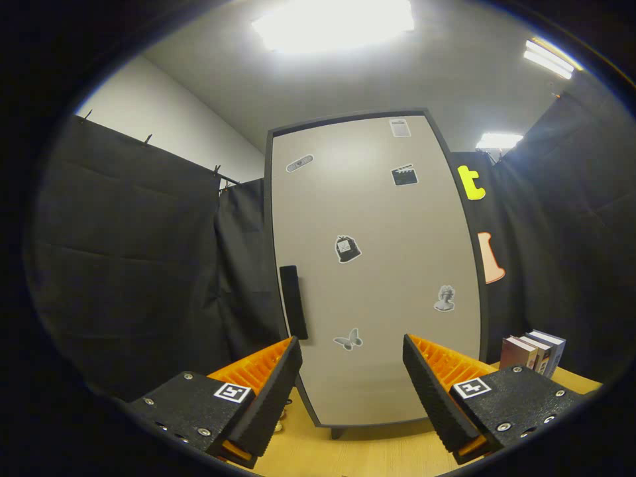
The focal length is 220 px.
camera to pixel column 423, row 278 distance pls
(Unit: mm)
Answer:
311 mm
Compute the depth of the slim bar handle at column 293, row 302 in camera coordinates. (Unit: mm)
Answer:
344 mm
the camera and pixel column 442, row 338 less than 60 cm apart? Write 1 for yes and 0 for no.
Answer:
1
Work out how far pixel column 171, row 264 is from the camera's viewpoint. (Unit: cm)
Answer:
90.4 cm
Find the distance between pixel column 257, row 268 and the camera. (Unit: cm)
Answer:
108.6 cm
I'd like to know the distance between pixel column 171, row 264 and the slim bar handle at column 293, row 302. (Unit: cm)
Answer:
90.1 cm
